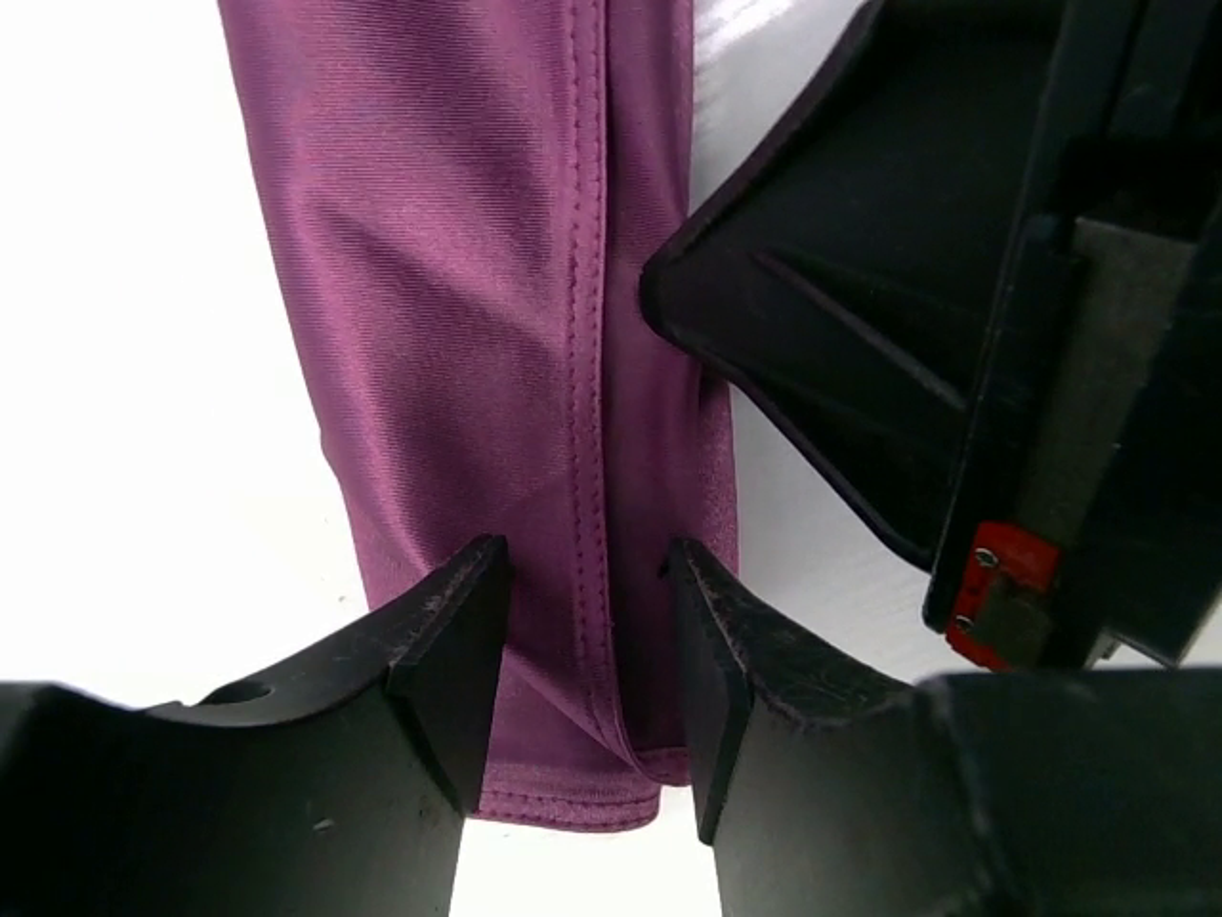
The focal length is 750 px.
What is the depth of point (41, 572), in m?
0.182
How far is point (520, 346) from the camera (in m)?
0.144
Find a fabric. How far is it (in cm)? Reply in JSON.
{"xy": [468, 161], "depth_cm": 13.5}
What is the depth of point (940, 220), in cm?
8.6
